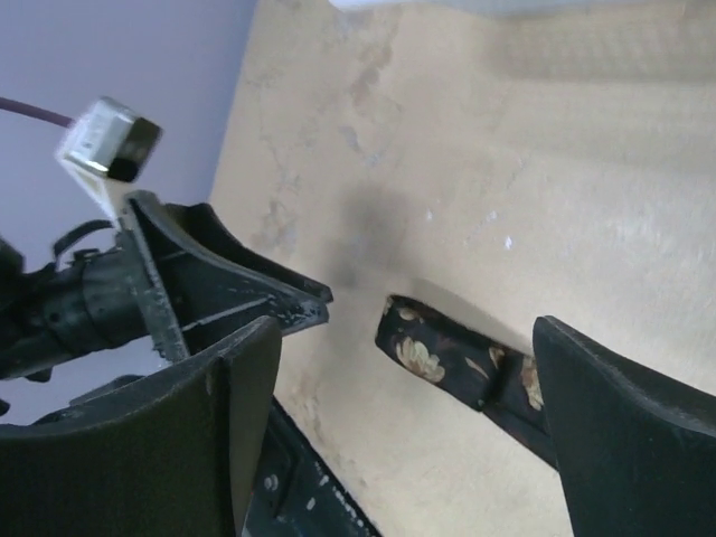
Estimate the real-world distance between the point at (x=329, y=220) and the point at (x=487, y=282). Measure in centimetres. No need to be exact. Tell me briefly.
Straight line: 19cm.

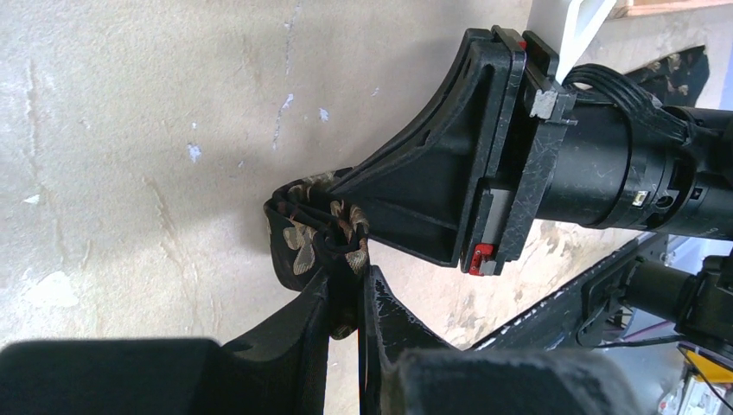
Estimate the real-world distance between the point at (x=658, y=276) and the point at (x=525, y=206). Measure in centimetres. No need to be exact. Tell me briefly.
Straight line: 42cm.

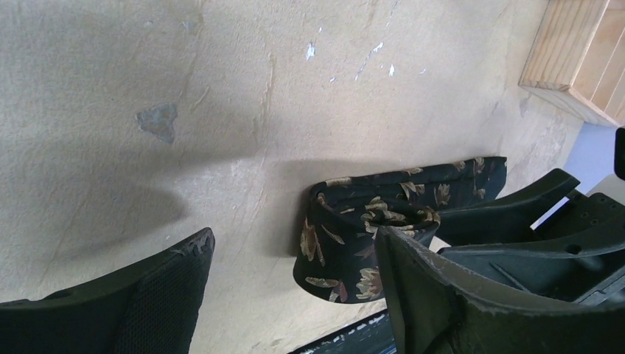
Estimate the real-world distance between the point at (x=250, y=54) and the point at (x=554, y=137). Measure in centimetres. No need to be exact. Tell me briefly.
Straight line: 57cm.

